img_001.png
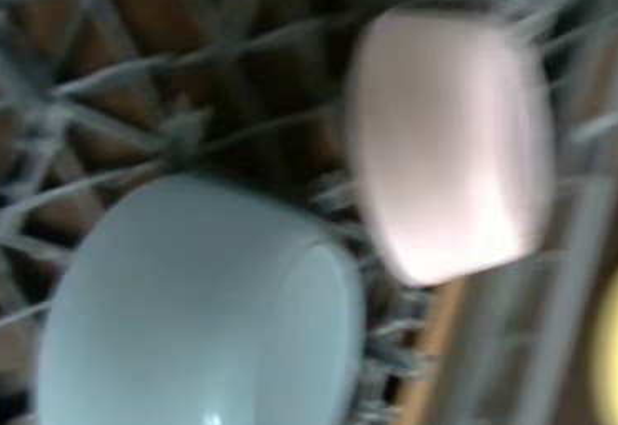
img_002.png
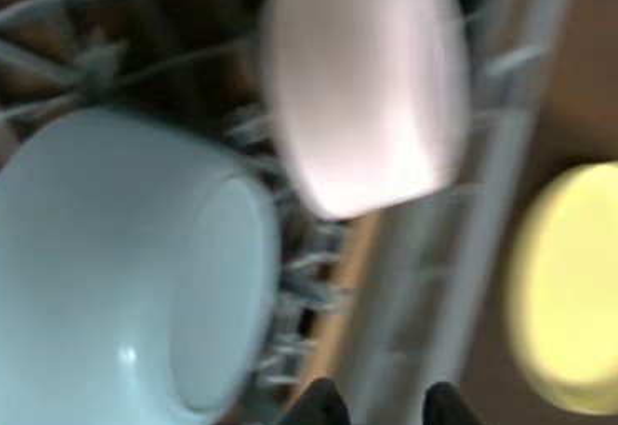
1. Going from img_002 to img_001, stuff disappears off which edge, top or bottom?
bottom
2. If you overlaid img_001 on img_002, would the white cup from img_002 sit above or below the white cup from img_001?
above
